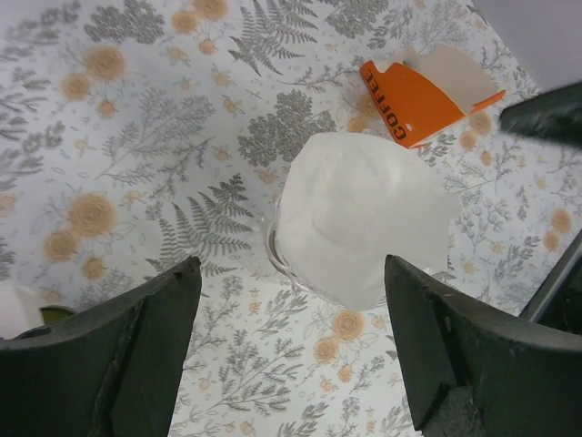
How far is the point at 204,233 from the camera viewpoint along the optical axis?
15.77 inches

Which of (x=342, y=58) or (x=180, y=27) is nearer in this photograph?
(x=180, y=27)

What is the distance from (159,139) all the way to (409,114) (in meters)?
0.294

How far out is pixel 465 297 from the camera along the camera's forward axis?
100 millimetres

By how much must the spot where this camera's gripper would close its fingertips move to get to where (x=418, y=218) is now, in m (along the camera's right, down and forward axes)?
(0.077, -0.021, 0.068)

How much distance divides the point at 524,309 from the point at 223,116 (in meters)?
0.495

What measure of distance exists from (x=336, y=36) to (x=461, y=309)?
477 millimetres

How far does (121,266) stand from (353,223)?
0.907ft

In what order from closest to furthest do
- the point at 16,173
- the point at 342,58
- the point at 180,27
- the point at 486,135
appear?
1. the point at 16,173
2. the point at 180,27
3. the point at 342,58
4. the point at 486,135

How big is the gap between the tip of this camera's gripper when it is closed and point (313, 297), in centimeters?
28.7

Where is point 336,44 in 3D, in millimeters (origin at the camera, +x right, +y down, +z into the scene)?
(55, -237, 480)

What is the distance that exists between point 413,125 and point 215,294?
30.8cm

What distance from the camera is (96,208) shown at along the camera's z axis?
1.226 feet

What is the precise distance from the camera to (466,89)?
14.46 inches

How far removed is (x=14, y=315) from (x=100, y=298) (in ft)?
0.787

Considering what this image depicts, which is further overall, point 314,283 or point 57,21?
point 57,21

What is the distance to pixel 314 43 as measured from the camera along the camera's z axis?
1.544 ft

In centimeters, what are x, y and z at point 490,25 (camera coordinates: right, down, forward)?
(31.2, -31.2, 56.6)

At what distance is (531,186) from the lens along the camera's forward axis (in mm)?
542

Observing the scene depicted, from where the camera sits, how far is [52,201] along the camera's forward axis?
0.363m

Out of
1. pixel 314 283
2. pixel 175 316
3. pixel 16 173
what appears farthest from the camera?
pixel 16 173

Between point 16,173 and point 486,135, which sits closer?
point 16,173

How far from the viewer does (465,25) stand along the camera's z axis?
54.8 cm

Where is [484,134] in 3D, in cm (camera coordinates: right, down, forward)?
(28.1, -12.8, 53.0)

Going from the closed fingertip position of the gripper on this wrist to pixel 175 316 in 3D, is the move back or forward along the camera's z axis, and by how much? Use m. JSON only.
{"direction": "back", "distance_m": 0.032}

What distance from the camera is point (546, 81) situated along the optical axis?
1.922 ft

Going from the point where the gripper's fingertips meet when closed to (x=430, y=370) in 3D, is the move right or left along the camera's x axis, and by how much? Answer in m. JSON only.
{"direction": "right", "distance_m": 0.040}
